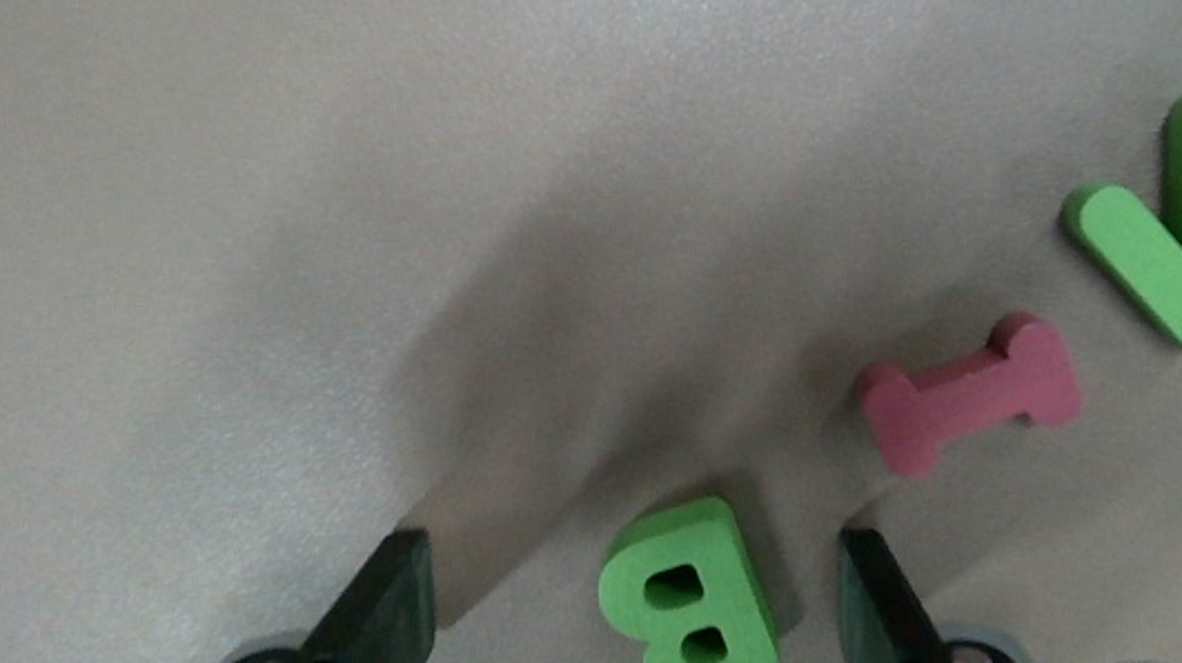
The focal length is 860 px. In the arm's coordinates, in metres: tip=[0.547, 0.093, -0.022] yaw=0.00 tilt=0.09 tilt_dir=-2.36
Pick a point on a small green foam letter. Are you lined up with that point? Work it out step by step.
Small green foam letter: at (680, 588)
Going straight down, the gripper lands at: (635, 559)
Offset right in the image ≈ 0.010 m
Offset up in the image ≈ 0.005 m (measured parallel to the ground, though from here the point appears below the landing spot)
Image right, in the arm's axes = (cos(yaw), sin(yaw)) = (cos(0.00), sin(0.00)) = (1.000, 0.000)
Image up, in the arm's axes = (-sin(yaw), cos(yaw)) = (0.000, 1.000)
Move = offset right · image right + offset up · image up = 0.010 · (1.000, 0.000) + 0.005 · (0.000, 1.000) = (0.010, 0.005) m
Goal = tip + move = (0.547, 0.093) + (0.010, 0.005) = (0.557, 0.098) m
Distance to move = √(0.010² + 0.005²) = 0.011 m
Lined up (within 0.02 m)? 0.011 < 0.02, so yes
